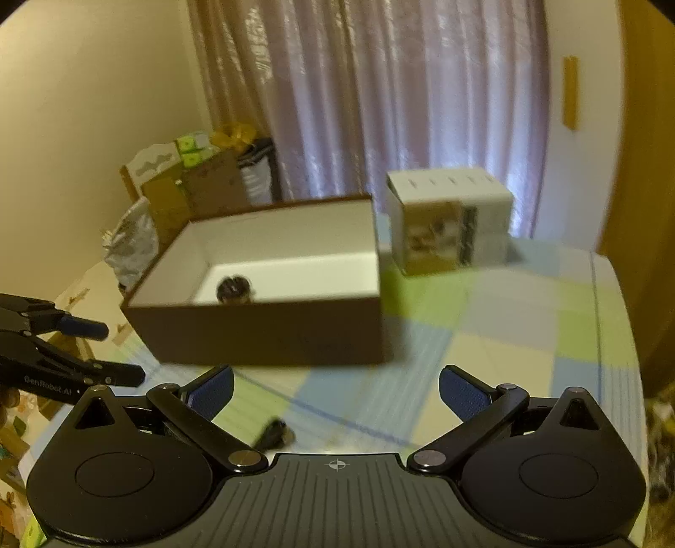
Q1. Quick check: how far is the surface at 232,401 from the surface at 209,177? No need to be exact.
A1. About 43 in, straight-line.

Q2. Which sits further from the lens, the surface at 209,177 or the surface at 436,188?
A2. The surface at 209,177.

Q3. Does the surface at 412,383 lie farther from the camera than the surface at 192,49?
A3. no

